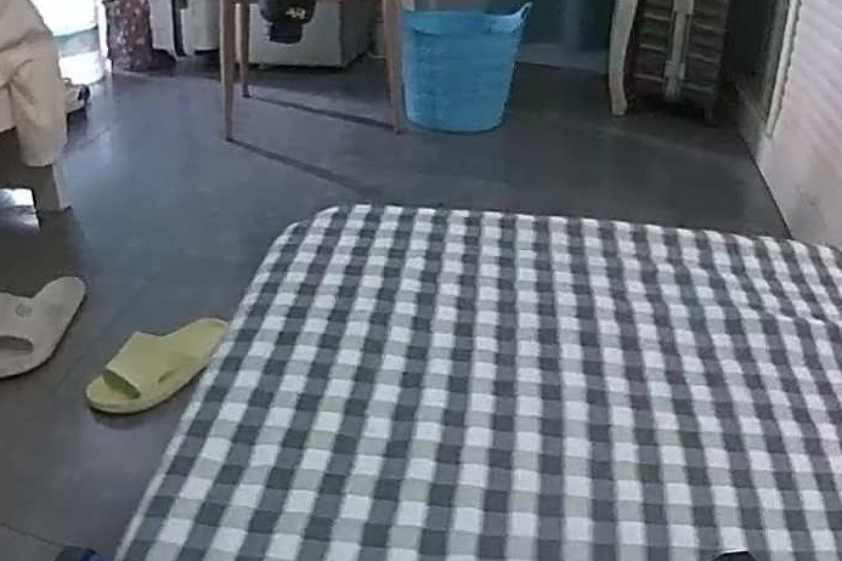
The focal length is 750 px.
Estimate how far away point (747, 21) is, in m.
2.07
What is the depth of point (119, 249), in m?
1.46
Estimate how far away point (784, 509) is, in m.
0.25
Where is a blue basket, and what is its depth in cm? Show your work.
Position in the image: (456, 52)
Edges: (402, 69), (512, 69)
Apparent size = 512 - 402 = 110 px
Physical size ≈ 29.9 cm
Depth = focal length × physical size / apparent size = 750 × 29.9 / 110 = 203.9 cm
